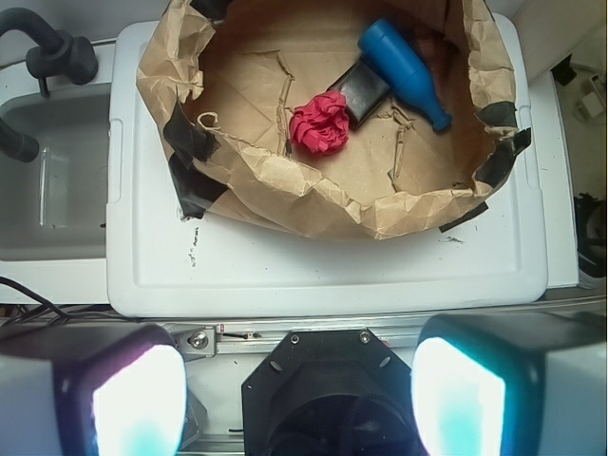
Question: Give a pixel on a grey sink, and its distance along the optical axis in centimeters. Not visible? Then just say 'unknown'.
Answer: (52, 180), 29.8 cm

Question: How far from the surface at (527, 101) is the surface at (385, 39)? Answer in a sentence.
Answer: It's about 15.4 cm.

